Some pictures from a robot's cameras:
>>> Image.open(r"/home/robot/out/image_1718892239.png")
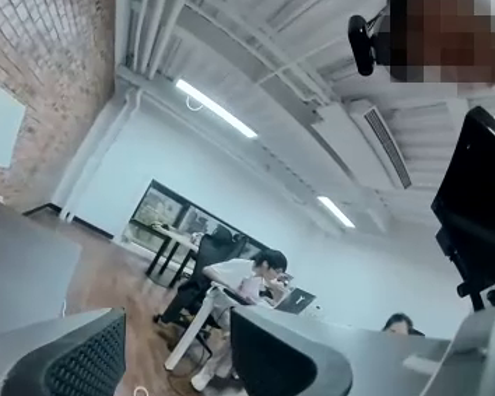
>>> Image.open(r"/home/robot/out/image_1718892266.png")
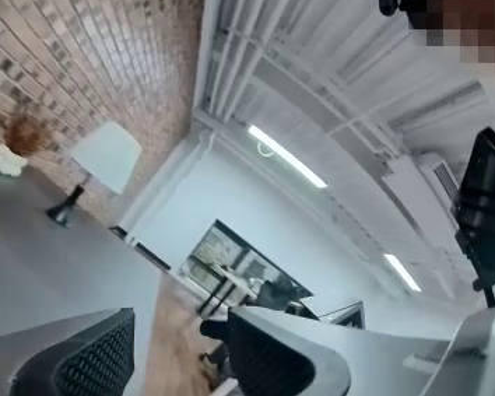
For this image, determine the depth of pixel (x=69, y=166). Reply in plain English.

Pixel (x=69, y=166) sits about 3.4 feet away.

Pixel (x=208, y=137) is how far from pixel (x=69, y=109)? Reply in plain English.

The distance is about 9.0 feet.

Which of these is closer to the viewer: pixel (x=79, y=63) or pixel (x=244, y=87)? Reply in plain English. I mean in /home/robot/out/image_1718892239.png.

Pixel (x=79, y=63) is nearer.

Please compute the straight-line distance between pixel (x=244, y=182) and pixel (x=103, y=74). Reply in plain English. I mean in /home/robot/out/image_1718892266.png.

Approximately 10.7 feet.

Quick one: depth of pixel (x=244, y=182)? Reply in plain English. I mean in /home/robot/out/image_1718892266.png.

I'd estimate 13.2 feet.

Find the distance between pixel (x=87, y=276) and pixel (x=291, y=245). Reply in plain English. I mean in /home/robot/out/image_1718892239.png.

I'd say 14.7 feet.

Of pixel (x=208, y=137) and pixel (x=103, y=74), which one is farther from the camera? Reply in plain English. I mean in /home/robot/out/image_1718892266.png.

Pixel (x=208, y=137) is deeper.

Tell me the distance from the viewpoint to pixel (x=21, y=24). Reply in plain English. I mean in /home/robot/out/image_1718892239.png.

It's about 1.5 feet away.

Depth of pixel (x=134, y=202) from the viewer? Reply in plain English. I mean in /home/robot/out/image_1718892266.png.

Depth: 11.2 feet.

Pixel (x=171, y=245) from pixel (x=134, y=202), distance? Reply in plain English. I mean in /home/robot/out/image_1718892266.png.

It's about 3.4 feet.

